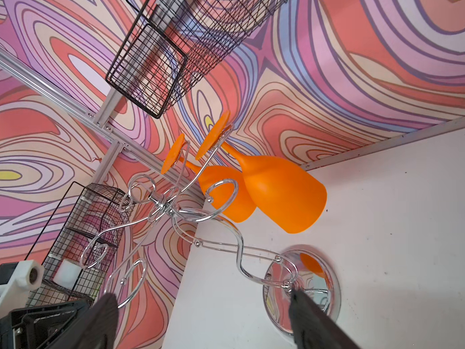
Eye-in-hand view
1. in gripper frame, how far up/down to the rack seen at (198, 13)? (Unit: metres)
0.149 meters up
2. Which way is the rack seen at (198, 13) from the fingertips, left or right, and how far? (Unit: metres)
0.003 meters to the right
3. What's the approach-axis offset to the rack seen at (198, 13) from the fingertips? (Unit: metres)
0.412 meters
